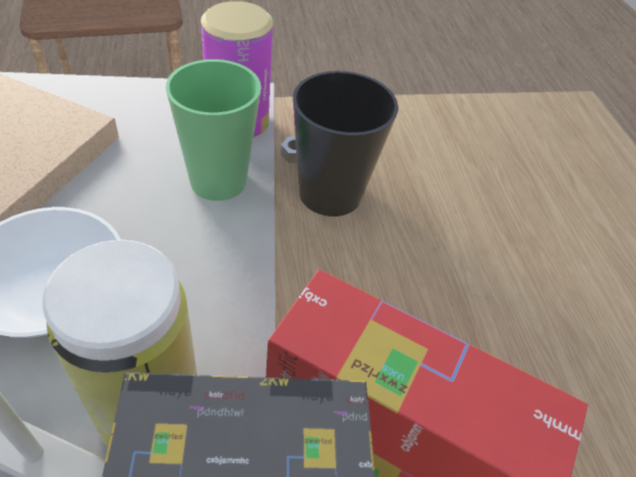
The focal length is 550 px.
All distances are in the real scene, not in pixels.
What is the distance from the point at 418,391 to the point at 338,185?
226mm

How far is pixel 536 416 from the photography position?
0.299m

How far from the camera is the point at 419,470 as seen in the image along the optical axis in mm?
324

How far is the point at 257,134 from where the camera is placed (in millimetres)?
578

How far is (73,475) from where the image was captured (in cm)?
33.9

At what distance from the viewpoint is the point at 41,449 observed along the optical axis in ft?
1.118

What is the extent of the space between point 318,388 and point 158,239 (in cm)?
31.2

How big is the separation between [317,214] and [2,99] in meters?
0.341

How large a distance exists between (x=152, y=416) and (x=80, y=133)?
406 mm

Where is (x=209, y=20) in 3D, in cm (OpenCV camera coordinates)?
(-9.8, -19.8, 49.6)

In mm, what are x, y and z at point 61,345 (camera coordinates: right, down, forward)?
(-125, 52, 263)

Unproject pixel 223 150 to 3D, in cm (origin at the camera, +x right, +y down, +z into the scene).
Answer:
(-8.0, -7.5, 46.5)

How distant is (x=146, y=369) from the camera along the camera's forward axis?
0.883ft

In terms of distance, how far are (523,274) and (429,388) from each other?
9.30 inches

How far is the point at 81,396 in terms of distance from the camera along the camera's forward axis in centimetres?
29.5

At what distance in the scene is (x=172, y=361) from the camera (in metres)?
0.284

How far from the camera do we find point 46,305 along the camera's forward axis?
0.843ft
